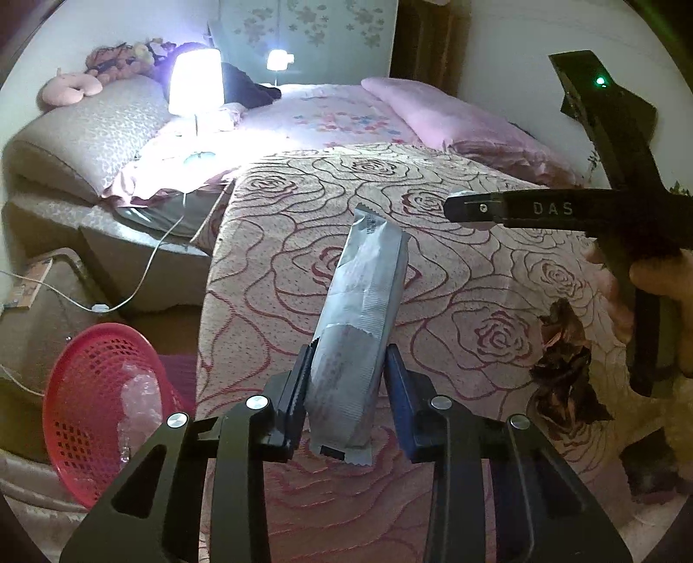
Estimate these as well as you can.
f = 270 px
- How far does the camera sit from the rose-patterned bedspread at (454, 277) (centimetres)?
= 20.8
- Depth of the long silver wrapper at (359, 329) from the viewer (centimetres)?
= 11.5
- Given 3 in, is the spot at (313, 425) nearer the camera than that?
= No
